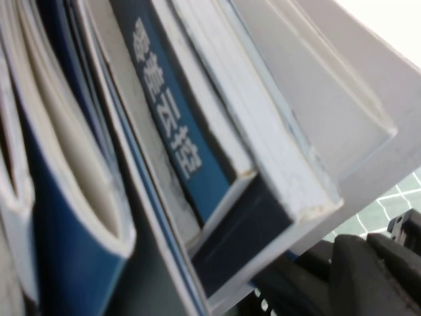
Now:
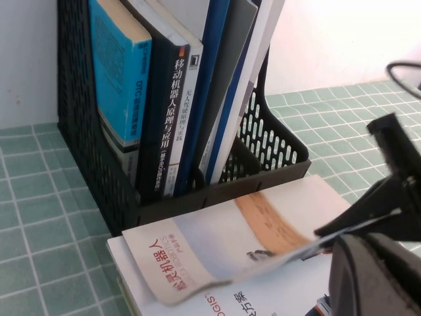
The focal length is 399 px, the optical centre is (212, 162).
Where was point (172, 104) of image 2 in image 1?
out of view
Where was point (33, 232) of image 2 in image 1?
out of view
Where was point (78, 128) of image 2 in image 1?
out of view
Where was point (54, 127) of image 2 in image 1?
out of view
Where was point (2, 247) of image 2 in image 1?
out of view
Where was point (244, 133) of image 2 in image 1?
hidden
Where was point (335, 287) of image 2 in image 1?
on the gripper
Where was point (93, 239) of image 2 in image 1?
out of view
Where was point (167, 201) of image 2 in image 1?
out of view
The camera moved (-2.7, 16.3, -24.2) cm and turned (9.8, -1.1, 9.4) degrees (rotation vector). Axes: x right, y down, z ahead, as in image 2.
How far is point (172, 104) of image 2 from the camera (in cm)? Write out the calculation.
In image 1: out of view, so can't triangulate
Estimated depth ≈ 36.1 cm
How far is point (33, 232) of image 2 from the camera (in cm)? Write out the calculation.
In image 1: out of view, so can't triangulate
Estimated depth ≈ 45.1 cm
